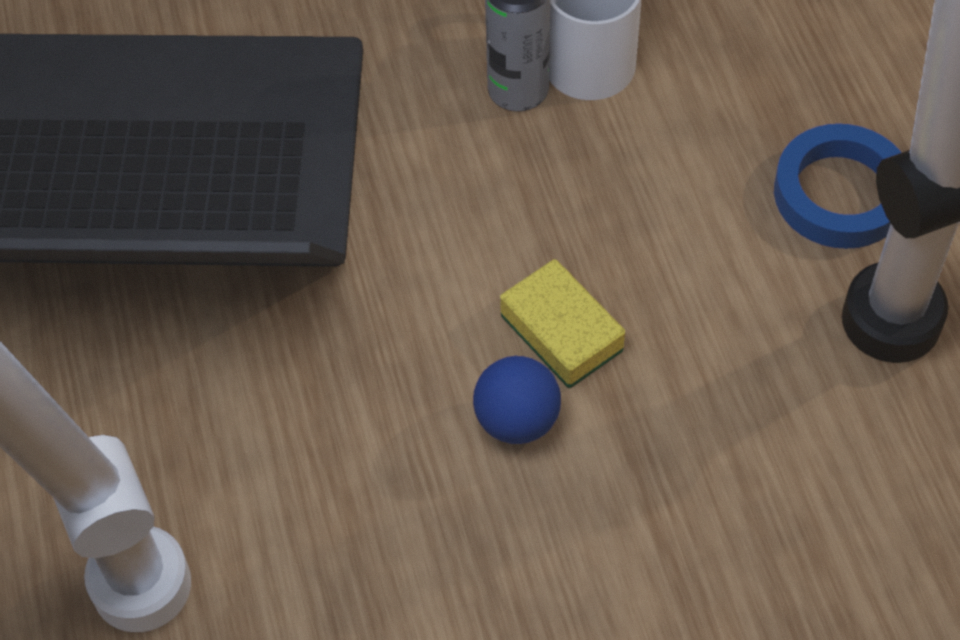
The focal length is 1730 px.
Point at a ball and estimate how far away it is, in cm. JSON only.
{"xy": [517, 400], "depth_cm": 127.2}
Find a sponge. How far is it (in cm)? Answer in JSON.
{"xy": [562, 323], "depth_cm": 134.3}
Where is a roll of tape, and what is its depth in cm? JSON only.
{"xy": [815, 216], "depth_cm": 139.9}
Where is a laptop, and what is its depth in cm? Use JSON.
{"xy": [177, 148], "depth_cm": 146.3}
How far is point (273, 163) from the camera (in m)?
1.453
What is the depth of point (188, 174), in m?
1.450
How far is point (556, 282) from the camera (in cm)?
136.3
